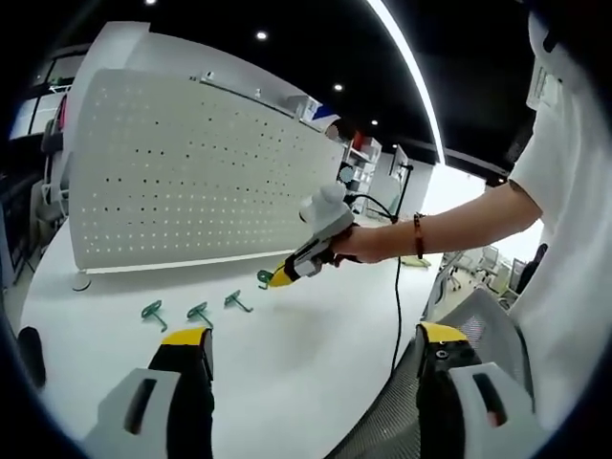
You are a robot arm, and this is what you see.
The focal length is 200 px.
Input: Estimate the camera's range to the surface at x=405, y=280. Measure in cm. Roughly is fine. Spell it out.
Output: sixty-six centimetres
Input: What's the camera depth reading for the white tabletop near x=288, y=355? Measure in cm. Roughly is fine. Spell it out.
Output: twenty-five centimetres
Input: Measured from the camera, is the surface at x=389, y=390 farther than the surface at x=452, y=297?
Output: no
